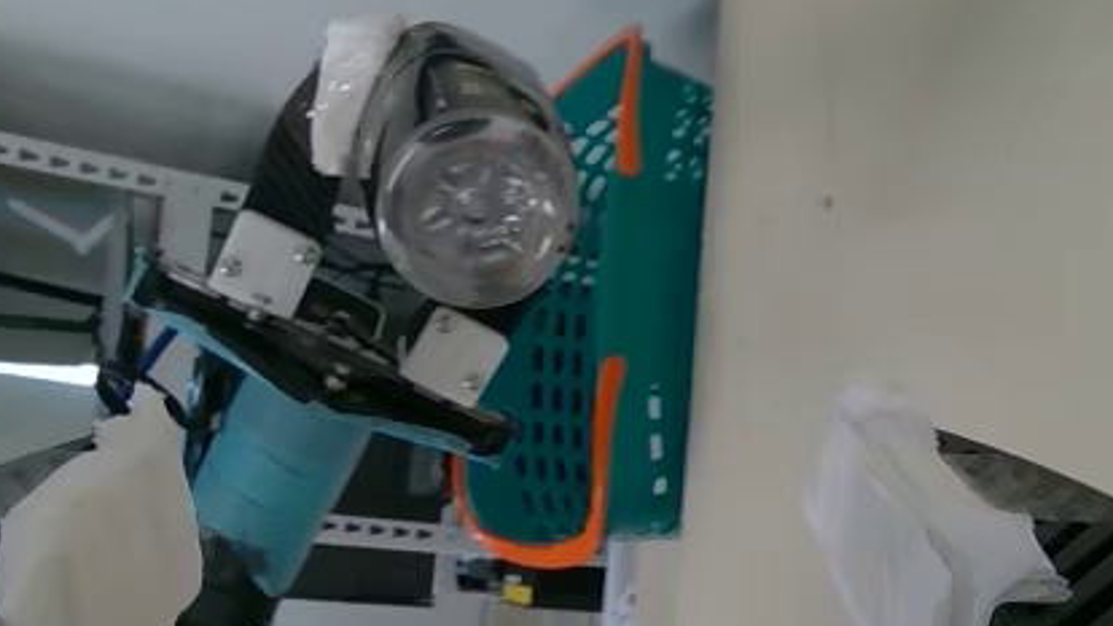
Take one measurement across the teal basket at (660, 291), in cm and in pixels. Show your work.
Actual span ≈ 38.1 cm
Opposite edges: (564, 565), (609, 43)
Span in the image = √((609 - 564)² + (565 - 43)²) = 524 px
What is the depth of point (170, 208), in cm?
118.4
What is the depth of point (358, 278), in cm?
43.9
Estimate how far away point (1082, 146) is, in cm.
43.9
